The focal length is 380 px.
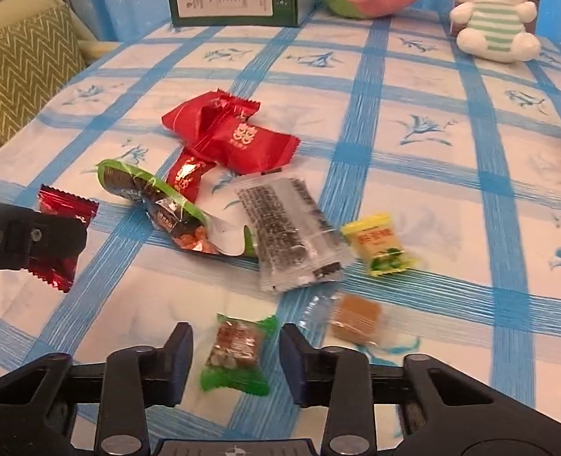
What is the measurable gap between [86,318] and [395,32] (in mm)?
521

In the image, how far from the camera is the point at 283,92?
0.355m

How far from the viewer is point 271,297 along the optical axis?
201mm

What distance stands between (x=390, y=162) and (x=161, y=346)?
0.202 meters

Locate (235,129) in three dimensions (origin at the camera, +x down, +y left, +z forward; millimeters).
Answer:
(-68, 30, 262)

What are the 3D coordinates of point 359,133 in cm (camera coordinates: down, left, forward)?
(-7.6, -6.5, 30.5)

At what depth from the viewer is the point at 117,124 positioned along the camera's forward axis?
0.333 metres

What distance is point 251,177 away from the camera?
9.46 inches

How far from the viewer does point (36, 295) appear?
0.201 m

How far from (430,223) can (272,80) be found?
0.730 feet

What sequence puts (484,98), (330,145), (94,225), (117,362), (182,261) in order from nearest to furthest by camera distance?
(117,362) → (182,261) → (94,225) → (330,145) → (484,98)

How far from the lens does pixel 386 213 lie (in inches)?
9.53

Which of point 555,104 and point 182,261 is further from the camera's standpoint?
point 555,104

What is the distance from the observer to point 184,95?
363 millimetres

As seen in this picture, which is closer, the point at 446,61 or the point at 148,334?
the point at 148,334

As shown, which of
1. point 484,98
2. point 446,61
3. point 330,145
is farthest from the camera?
point 446,61

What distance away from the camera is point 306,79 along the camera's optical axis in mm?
372

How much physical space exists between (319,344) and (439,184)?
15.0 centimetres

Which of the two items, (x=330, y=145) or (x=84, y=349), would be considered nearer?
(x=84, y=349)

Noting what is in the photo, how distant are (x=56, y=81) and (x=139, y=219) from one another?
1.013 m

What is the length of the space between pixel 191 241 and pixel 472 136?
0.818ft

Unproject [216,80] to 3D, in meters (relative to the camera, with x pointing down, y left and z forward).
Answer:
(-0.152, 0.064, 0.380)

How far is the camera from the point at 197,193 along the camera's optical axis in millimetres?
260
